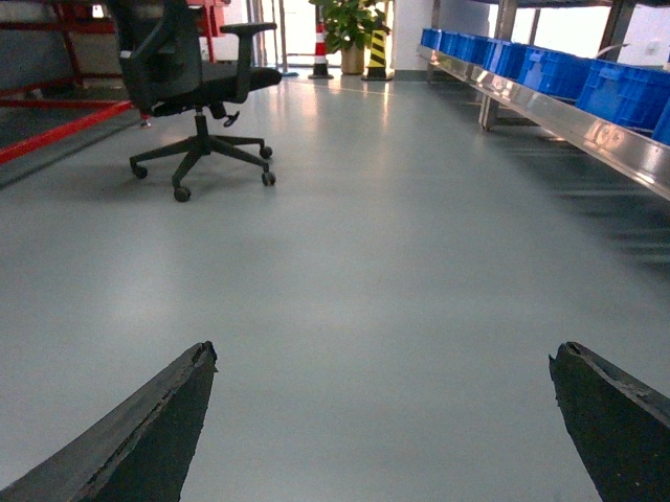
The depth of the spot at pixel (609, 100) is 49.7 in.
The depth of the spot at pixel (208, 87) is 60.1 in.
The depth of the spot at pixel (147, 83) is 58.6 in.
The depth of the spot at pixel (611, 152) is 45.4 in.
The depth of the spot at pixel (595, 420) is 3.3 in.
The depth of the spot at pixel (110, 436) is 2.7 in.
